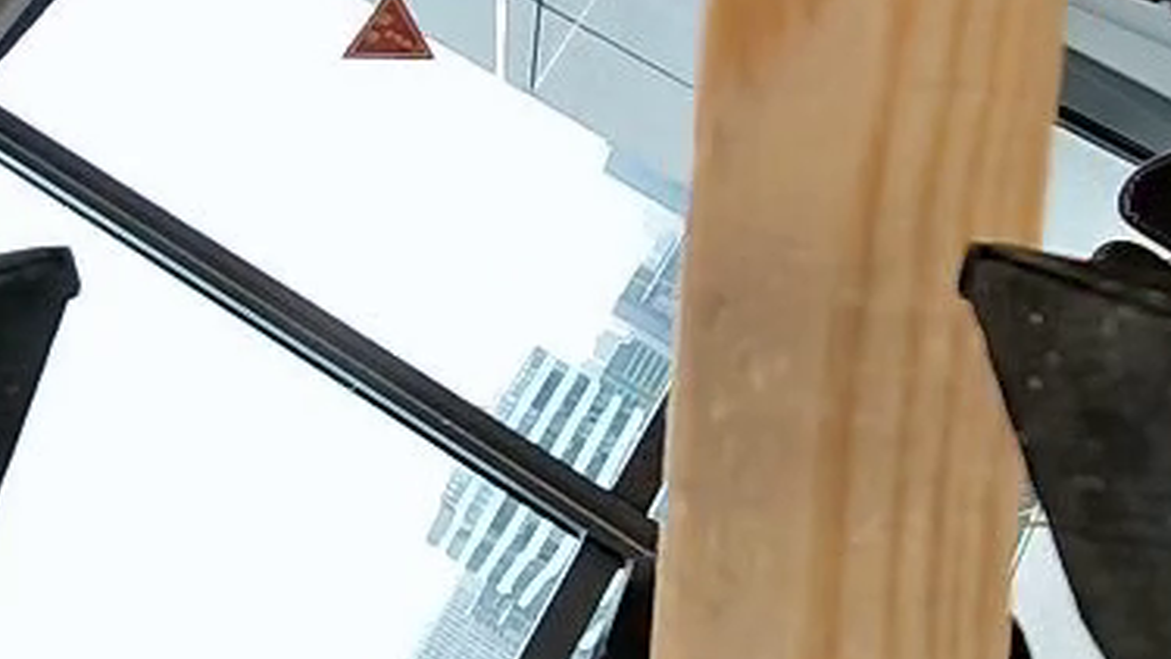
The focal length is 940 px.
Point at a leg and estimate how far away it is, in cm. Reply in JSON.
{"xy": [897, 92], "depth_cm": 9.7}
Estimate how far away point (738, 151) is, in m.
0.101
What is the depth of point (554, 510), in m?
1.476
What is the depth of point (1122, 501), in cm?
6.8
